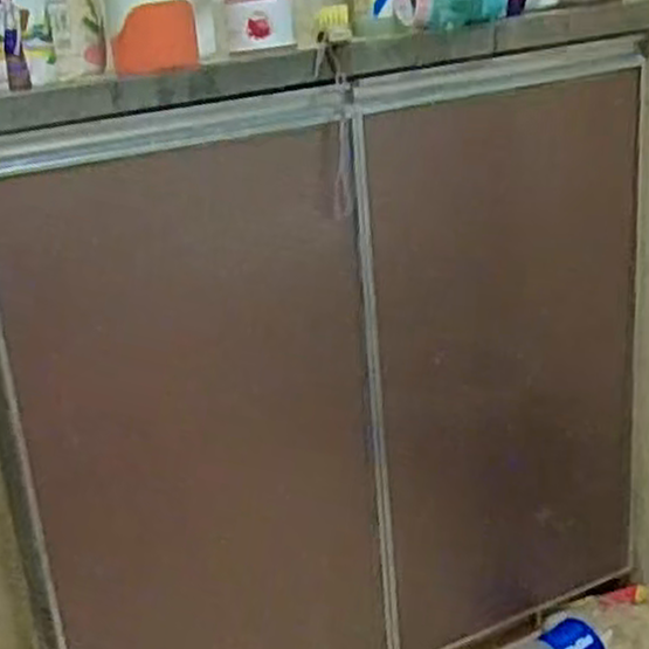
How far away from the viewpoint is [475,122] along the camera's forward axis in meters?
1.01

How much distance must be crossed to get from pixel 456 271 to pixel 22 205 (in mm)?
529

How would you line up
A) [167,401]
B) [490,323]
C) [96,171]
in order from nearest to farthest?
[96,171] → [167,401] → [490,323]

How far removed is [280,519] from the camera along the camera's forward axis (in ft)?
3.24

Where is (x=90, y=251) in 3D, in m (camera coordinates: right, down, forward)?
(-0.216, -0.067, 0.807)

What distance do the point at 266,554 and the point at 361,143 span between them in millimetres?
455

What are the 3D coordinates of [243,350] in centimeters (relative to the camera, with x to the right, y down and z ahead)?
(-8.5, 2.7, 93.0)

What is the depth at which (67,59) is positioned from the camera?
0.81 m

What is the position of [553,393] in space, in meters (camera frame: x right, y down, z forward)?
(0.283, 0.085, 1.154)

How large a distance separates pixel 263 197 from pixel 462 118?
267 millimetres

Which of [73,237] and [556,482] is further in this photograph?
[556,482]

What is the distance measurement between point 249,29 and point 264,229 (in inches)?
7.59

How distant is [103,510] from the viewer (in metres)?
0.88

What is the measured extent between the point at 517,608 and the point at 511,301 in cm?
39.1

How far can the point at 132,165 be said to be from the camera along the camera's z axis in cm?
79.7

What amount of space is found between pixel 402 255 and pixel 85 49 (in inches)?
16.58

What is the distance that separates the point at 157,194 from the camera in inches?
32.53

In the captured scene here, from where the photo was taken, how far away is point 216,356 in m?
0.92

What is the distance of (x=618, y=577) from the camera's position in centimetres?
120.1

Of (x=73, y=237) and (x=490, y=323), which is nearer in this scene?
(x=73, y=237)

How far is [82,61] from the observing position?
32.41 inches

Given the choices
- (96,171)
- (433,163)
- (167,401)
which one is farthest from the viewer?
(433,163)

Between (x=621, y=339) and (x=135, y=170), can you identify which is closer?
(x=135, y=170)
